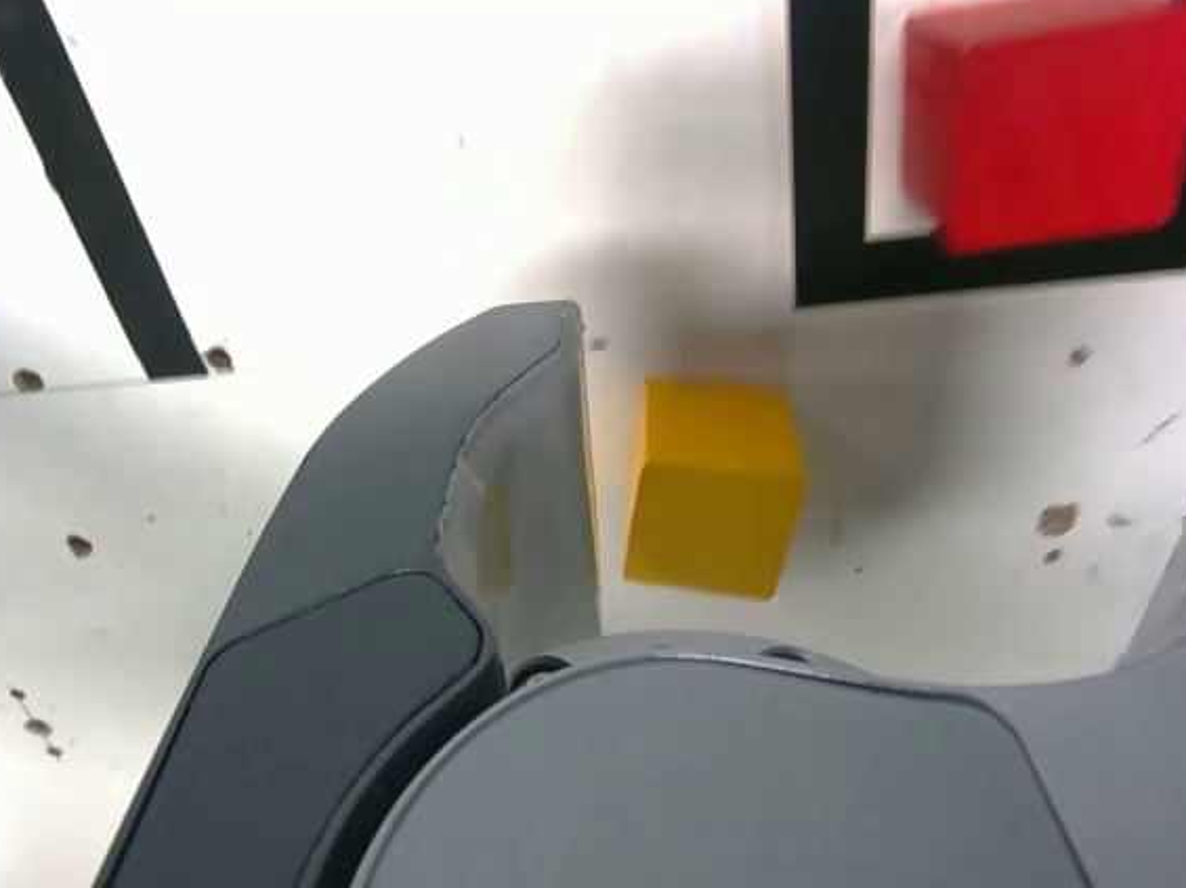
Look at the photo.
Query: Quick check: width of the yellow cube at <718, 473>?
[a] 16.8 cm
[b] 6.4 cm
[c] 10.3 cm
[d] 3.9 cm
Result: d
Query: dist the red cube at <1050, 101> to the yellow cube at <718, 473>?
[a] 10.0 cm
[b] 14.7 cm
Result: a
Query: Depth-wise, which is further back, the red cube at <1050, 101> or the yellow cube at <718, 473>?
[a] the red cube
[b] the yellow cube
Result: b
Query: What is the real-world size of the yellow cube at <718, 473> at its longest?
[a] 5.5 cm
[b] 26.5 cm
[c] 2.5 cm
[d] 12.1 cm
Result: a
